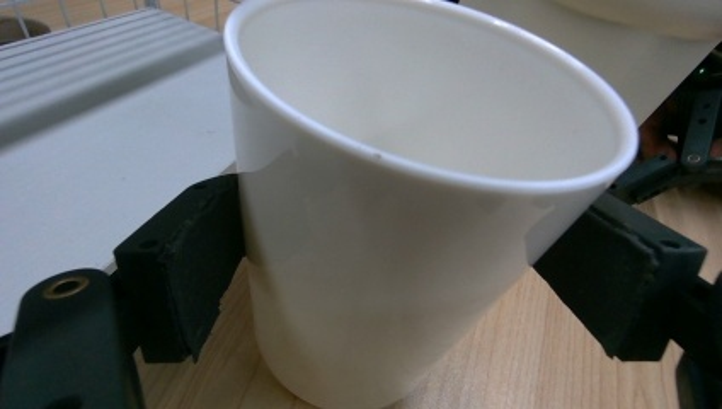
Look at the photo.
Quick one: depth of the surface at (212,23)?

30.7 centimeters

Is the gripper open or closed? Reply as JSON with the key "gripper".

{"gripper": "open"}

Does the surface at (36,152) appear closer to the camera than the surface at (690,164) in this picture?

yes

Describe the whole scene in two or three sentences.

A plain white cup stands between two black gripper fingers over a light wood-grain surface. To the left is a pale, flat object with a ridged strip, with some white wire bars behind it. Another white, rounded object and some dark mechanical parts are visible at the upper right.

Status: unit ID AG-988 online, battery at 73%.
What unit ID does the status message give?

The unit ID is AG-988.

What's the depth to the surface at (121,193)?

14.1 centimeters

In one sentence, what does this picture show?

A close-up of a white cup between the black fingers of a gripper, above a wood-grain surface.

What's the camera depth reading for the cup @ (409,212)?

5.1 centimeters

